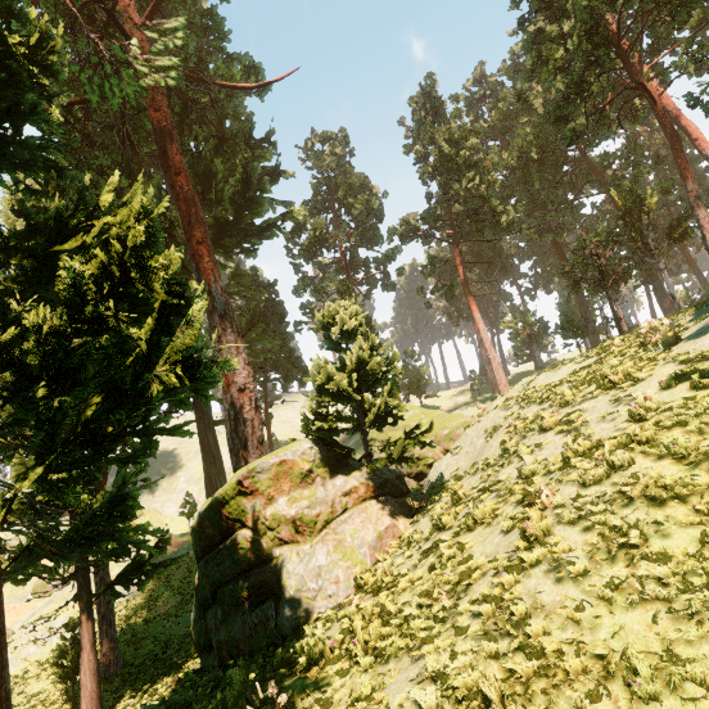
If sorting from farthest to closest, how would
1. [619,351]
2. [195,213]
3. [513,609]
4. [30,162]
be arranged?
1. [195,213]
2. [619,351]
3. [30,162]
4. [513,609]

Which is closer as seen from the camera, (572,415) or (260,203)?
(572,415)

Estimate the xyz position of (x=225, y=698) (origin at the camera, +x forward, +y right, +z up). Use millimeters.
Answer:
(9197, -2943, -7782)

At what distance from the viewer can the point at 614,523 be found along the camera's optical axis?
6.43 metres

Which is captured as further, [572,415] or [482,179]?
[482,179]

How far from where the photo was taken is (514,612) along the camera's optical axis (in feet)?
19.3

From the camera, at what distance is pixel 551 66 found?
20.5 metres

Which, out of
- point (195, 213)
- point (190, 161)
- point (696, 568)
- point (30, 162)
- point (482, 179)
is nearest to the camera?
point (696, 568)

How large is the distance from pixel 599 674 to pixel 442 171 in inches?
1496

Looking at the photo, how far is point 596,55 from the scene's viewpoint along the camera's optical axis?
19598 mm

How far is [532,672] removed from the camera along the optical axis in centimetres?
502

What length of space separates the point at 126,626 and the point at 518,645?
2723 centimetres

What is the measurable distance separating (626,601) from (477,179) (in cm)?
3432

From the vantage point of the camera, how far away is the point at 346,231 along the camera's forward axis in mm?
44717

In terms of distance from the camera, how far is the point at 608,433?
31.0ft

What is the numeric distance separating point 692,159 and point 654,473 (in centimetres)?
5946

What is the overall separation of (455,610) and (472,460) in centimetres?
1000

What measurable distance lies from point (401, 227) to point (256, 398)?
1117 inches

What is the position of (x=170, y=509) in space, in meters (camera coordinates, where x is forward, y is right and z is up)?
(59.00, -26.99, -22.55)

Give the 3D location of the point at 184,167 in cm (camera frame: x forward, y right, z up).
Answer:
(1939, -816, 893)

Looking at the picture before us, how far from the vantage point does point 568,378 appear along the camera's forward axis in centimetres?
1586

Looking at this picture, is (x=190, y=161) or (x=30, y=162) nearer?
(x=30, y=162)

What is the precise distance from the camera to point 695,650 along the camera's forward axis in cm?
445
